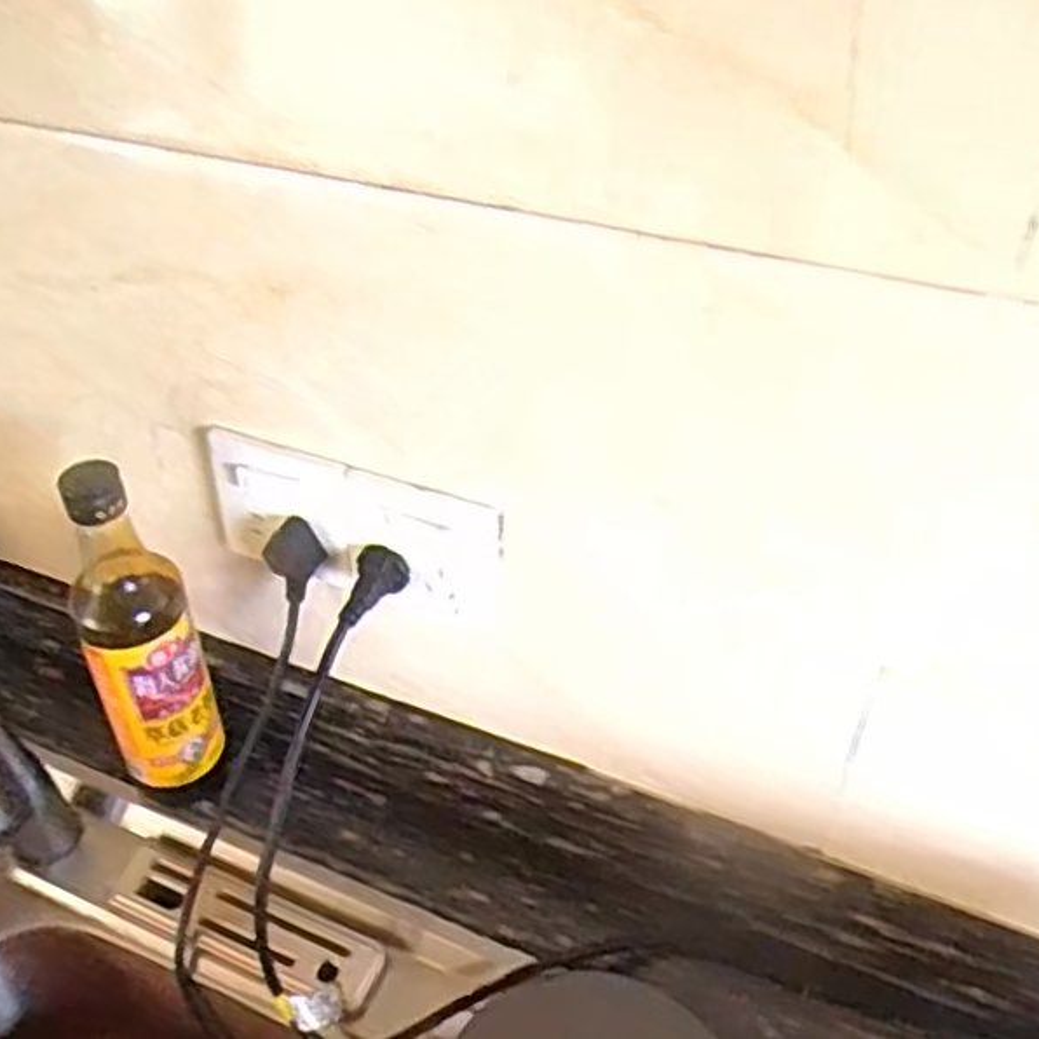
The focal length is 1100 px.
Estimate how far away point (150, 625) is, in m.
0.615
